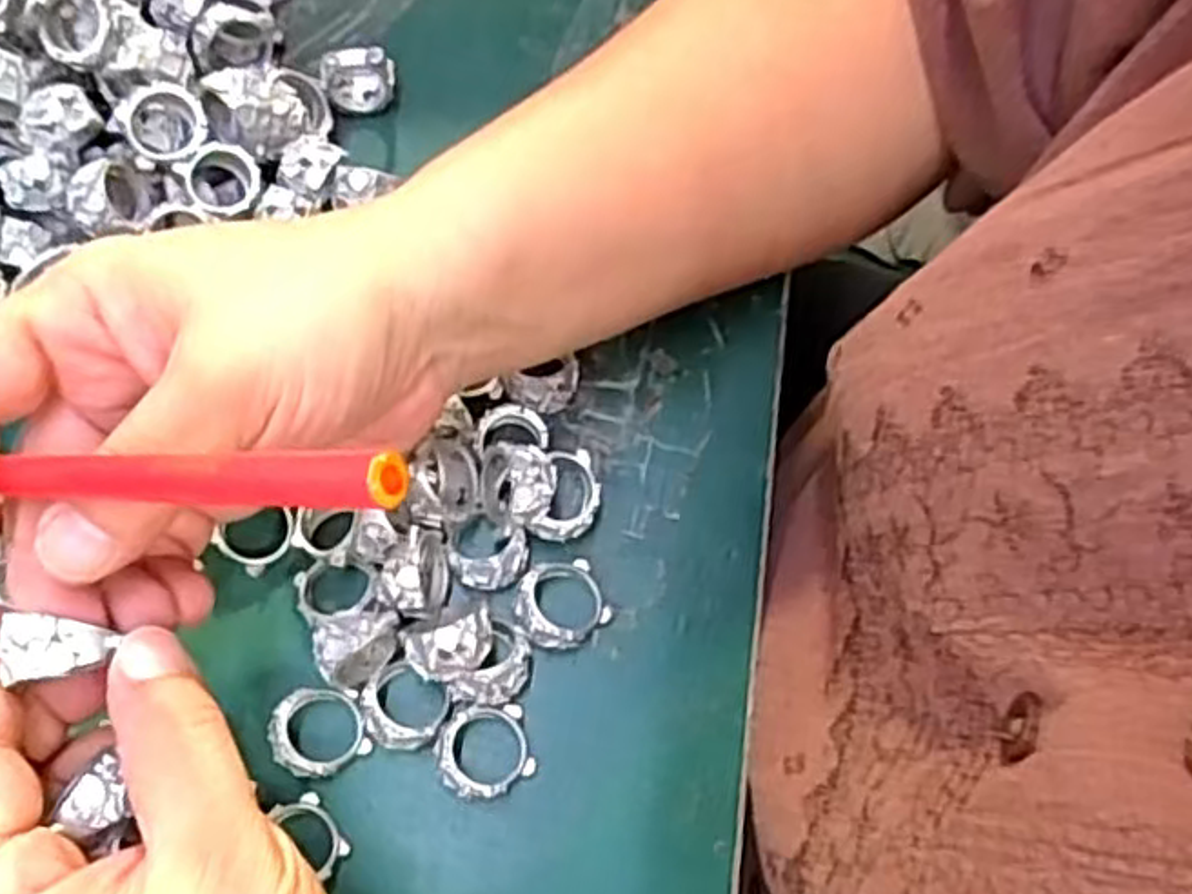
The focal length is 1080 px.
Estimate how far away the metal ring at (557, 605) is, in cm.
30.2
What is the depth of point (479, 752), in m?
0.287
